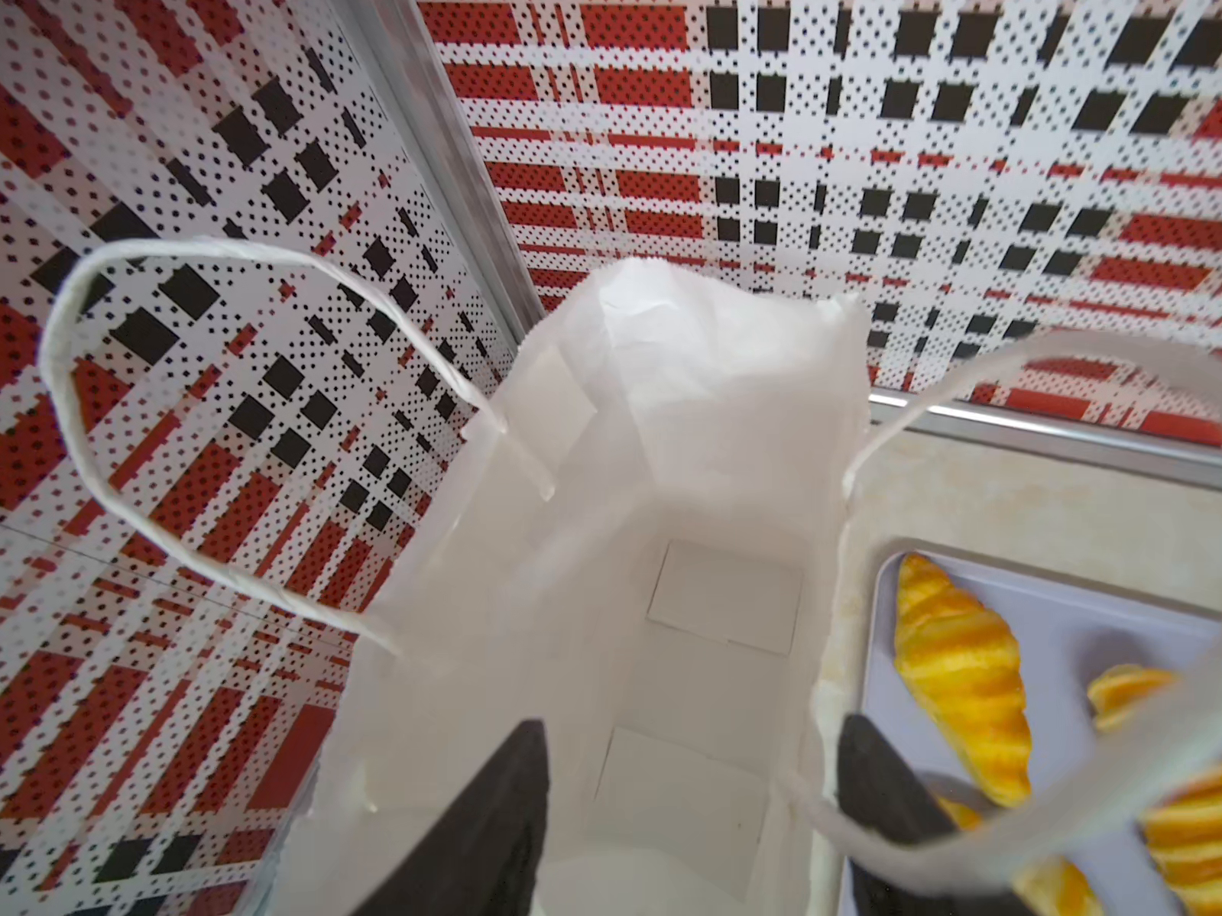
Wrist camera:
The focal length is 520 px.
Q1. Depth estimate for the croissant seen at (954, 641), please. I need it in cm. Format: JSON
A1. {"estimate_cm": 33.2}

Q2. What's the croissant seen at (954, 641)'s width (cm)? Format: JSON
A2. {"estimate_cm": 7.2}

